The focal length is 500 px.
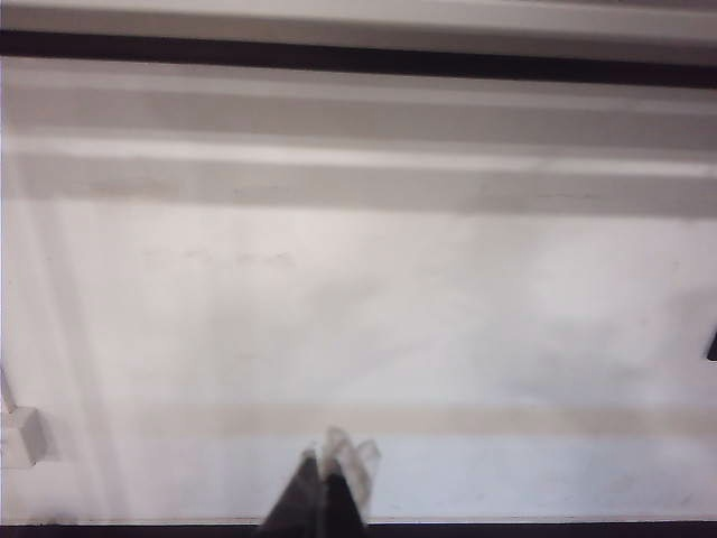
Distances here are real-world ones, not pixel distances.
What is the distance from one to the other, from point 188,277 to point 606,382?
490 millimetres

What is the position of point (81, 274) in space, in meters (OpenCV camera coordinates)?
(-0.276, 0.003, 0.493)

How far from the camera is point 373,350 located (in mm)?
553

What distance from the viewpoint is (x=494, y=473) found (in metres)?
0.680

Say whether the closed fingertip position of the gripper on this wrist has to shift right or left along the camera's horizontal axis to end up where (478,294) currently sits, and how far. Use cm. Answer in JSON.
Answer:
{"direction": "right", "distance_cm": 13.7}

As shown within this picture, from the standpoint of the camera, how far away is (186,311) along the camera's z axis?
509mm

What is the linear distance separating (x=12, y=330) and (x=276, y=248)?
286 millimetres

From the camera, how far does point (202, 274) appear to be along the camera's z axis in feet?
1.609

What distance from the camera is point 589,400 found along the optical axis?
620 mm

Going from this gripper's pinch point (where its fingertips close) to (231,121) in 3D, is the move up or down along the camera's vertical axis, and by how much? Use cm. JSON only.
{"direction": "up", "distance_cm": 20.8}

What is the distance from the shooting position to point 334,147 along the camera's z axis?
43.6cm

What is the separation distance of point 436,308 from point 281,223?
18.6 centimetres

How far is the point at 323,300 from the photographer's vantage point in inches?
20.42

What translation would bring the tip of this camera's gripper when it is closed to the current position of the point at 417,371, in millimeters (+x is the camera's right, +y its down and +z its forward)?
(77, 29, 355)

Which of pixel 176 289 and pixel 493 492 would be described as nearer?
pixel 176 289

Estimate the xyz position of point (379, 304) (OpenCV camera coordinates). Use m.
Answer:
(0.013, 0.034, 0.526)

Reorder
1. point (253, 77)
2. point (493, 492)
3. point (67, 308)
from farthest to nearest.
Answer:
point (493, 492), point (67, 308), point (253, 77)

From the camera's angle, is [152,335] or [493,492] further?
[493,492]

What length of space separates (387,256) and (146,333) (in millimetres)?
262

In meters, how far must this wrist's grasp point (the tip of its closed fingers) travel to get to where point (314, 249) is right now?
0.292

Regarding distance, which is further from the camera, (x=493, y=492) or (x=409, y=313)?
(x=493, y=492)

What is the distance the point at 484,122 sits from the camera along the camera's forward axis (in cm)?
42.5

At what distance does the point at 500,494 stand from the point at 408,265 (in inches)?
15.68

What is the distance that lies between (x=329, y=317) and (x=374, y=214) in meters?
0.124

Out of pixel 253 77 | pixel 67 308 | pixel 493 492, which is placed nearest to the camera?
pixel 253 77

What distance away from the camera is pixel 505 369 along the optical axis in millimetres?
585

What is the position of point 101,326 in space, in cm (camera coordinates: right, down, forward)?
(-27.1, 5.7, 52.1)
